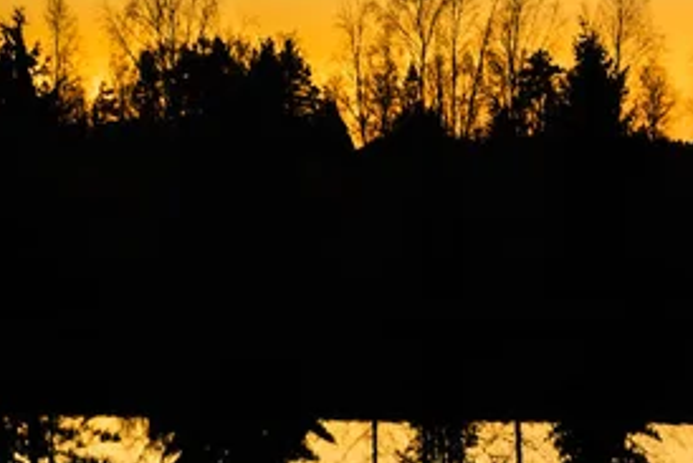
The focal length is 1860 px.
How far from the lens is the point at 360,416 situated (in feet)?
148

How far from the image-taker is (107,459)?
39058mm

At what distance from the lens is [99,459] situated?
38935mm

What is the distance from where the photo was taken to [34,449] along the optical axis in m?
40.0

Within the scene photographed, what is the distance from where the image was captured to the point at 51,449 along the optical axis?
40.1 meters

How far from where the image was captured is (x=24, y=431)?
43.0m

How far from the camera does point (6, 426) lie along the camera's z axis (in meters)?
44.0
